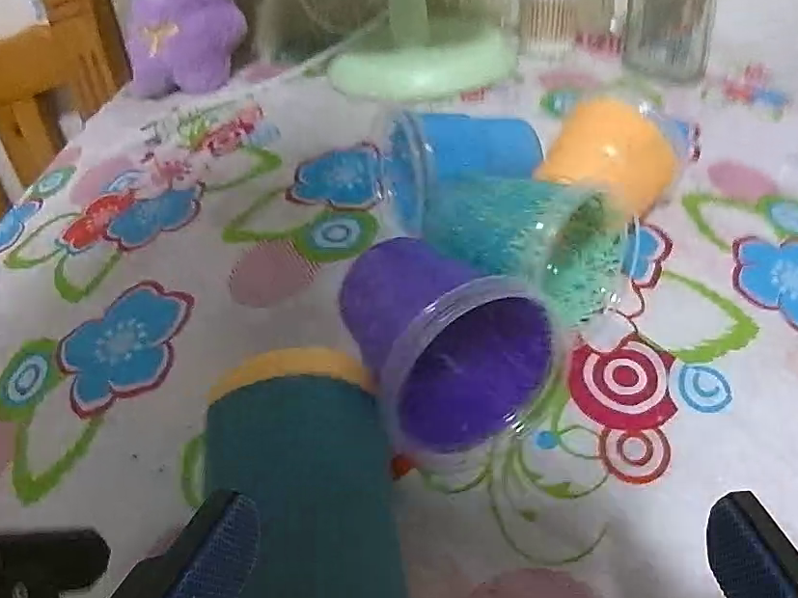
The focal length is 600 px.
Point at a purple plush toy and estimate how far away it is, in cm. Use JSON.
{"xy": [187, 27], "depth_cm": 46.4}
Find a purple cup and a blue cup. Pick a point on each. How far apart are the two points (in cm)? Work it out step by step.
Purple cup: at (455, 345), depth ≈ 23.4 cm
Blue cup: at (428, 149), depth ≈ 28.0 cm
Gap across the image ≈ 9.6 cm
Depth gap = 28.0 − 23.4 = 4.6 cm
Straight-line distance = √(gap across the image² + depth gap²) = √(9.6² + 4.6²) = 10.6 cm
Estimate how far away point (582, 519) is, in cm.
21.4
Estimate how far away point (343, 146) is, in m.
0.411
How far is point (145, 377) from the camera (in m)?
0.265
